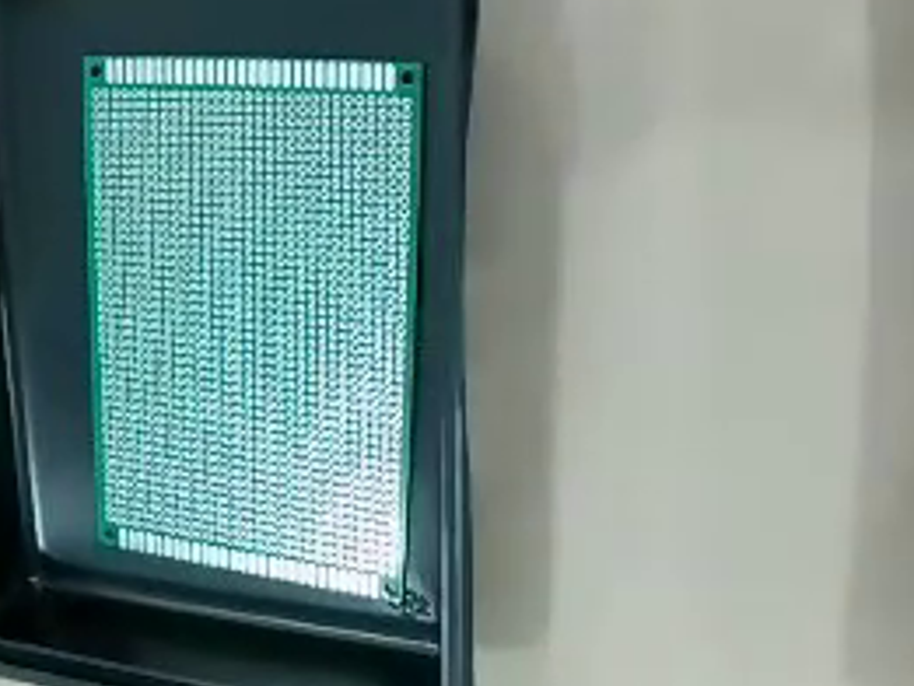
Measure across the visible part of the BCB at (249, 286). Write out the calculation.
Physical span ≈ 11.9 cm
Edge pixels: (242, 571), (255, 61)
Apparent span = √((255 − 242)² + (571 − 61)²) = 510 px
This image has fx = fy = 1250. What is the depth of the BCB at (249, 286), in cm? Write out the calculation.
Depth = focal length × physical span ÷ apparent span = 1250 × 11.9 ÷ 510 = 29.2 cm
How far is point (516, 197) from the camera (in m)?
0.250
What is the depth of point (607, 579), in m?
0.264
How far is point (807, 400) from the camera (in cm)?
23.7
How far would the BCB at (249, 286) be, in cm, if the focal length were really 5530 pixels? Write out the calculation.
Depth = focal length × physical span ÷ apparent span = 5530 × 11.9 ÷ 510 = 129.0 cm
